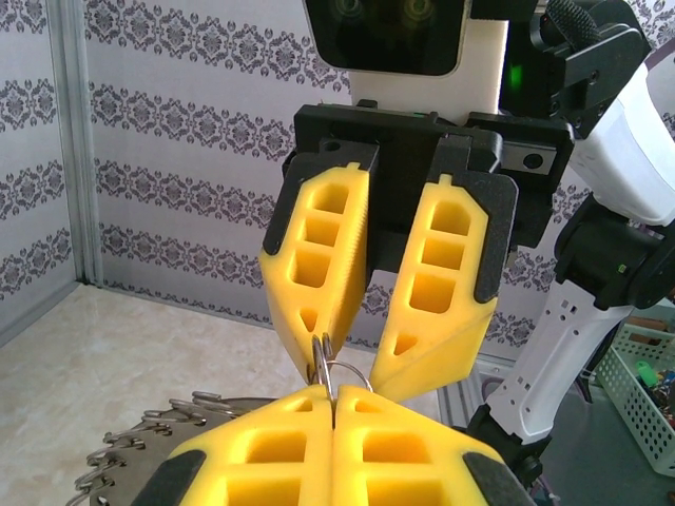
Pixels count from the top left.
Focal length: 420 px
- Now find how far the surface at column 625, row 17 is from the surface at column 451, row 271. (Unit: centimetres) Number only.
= 20.7
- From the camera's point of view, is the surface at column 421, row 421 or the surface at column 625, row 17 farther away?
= surface at column 625, row 17
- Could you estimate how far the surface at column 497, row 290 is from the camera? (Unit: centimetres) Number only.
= 10.7
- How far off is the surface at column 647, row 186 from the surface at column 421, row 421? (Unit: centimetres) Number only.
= 34.4
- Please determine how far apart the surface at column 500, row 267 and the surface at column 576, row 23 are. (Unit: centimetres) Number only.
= 16.9
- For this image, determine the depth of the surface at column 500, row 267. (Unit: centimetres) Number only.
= 11.0
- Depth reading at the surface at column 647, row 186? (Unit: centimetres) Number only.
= 31.7
